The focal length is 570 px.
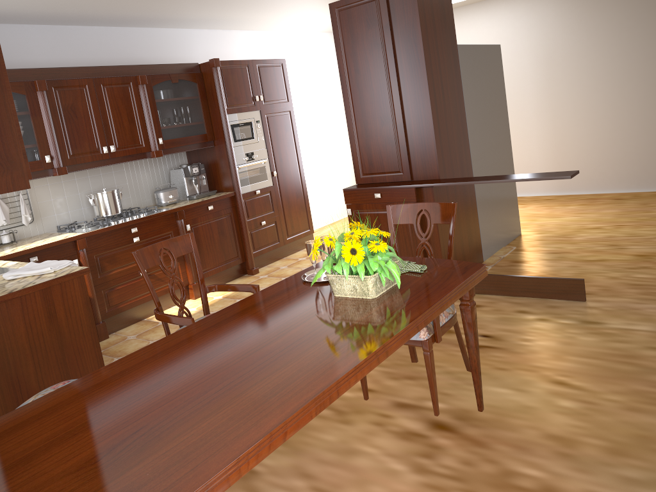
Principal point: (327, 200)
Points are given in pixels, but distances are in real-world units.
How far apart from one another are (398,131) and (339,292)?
7.95 feet

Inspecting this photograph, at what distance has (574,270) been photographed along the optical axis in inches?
162

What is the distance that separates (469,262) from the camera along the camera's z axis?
210cm

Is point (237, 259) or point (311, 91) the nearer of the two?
point (237, 259)

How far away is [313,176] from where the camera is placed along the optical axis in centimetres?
716

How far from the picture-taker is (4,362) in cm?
254

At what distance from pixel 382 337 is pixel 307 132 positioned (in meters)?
5.70

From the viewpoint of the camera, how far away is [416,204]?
2468mm

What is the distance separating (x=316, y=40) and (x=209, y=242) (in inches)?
135

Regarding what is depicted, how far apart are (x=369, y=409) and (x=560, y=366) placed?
964 mm

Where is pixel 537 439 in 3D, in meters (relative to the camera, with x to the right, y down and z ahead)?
(0.83, 0.94, 2.23)

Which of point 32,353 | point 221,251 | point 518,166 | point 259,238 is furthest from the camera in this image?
point 518,166

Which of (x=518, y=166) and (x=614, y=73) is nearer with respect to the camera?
(x=614, y=73)

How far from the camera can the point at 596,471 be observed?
2006 millimetres

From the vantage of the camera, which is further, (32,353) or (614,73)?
(614,73)

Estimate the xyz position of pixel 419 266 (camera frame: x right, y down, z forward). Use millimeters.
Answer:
(341, 247, 2116)

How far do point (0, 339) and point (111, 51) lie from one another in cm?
319

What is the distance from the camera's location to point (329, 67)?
7.50 metres

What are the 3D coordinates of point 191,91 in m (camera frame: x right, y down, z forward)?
(-1.23, -0.99, 5.13)

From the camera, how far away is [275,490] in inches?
86.0

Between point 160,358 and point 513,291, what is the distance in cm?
274

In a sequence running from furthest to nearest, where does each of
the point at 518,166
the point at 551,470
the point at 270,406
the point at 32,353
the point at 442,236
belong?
1. the point at 518,166
2. the point at 442,236
3. the point at 32,353
4. the point at 551,470
5. the point at 270,406

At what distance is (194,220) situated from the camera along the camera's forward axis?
4955mm
